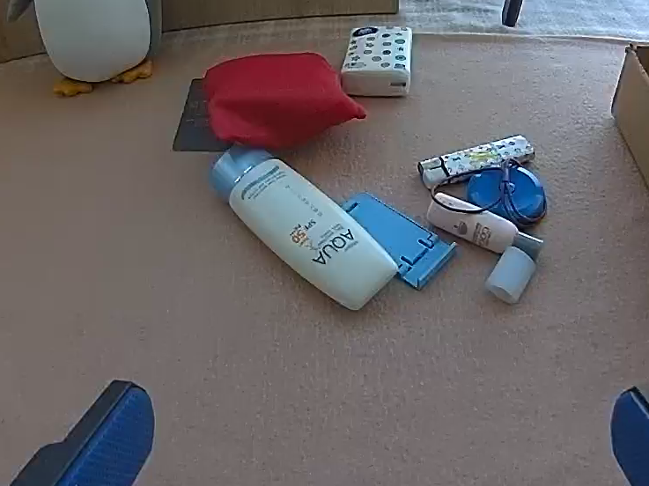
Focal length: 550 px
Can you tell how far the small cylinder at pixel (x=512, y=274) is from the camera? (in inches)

About 11.9 inches from the camera.

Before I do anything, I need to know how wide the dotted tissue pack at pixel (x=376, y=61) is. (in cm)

That'd be about 5.4 centimeters.

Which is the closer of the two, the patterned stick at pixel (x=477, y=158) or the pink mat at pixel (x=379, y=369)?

The pink mat.

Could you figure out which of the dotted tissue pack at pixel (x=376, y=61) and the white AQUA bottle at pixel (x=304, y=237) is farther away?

The dotted tissue pack is the farther one.

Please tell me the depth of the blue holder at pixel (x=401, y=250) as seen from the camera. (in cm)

Around 32.4 centimeters.

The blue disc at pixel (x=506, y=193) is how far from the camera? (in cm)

Around 33.8 centimeters.

